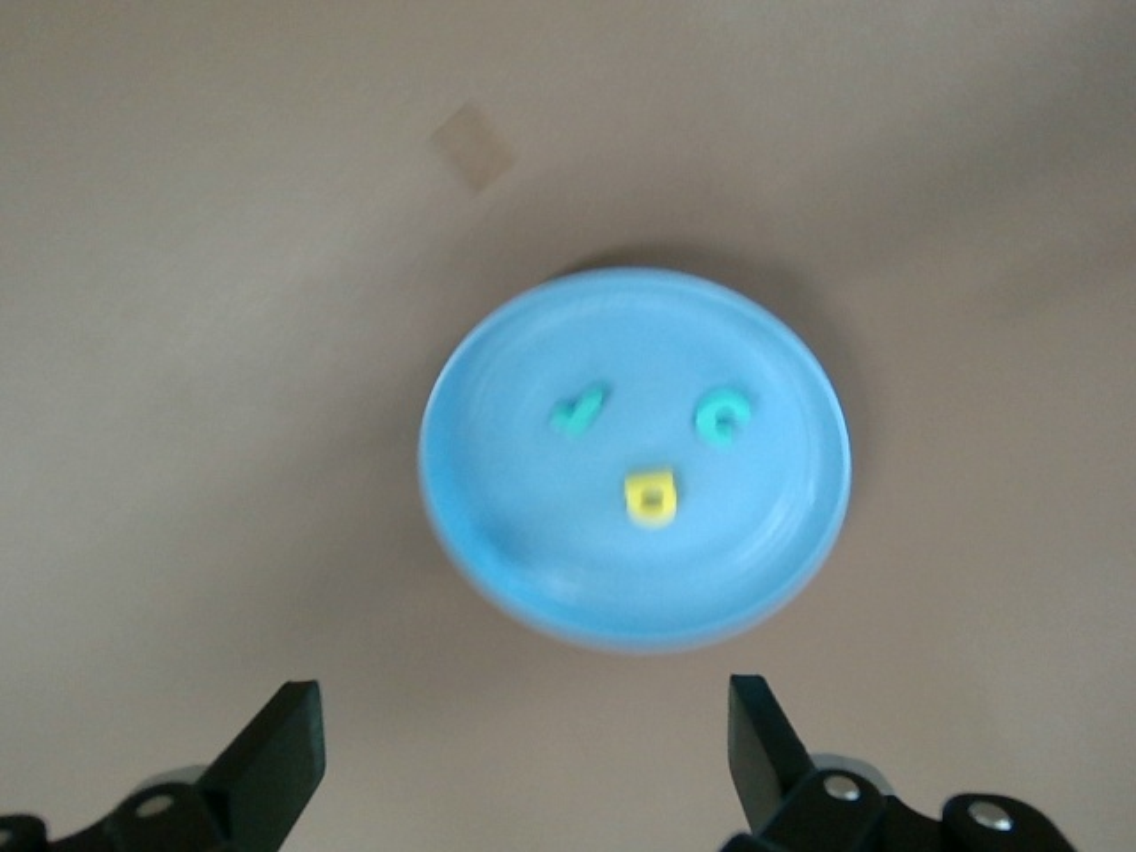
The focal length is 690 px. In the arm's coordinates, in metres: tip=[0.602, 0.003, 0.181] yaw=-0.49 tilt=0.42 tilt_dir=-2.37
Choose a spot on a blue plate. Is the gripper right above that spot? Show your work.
Blue plate: pixel (636, 460)
Going straight down, the gripper lands at: (600, 393)
Gap right in the picture ≈ 0.017 m
Gap up in the picture ≈ -0.035 m
Picture right, in the arm's axes = (cos(yaw), sin(yaw)) = (cos(-0.49), sin(-0.49)) = (0.882, -0.471)
Picture up, in the arm's axes = (-sin(yaw), cos(yaw)) = (0.471, 0.882)
Move = gap right × picture right + gap up × picture up = 0.017 × (0.882, -0.471) + (-0.035) × (0.471, 0.882) = (-0.001, -0.039) m
Target = tip + move = (0.602, 0.003) + (-0.001, -0.039) = (0.601, -0.036) m
Length of the move = √((-0.001)² + (-0.039)²) = 0.039 m
Lined up (within 0.02 m)? 0.039 ≥ 0.02, so no
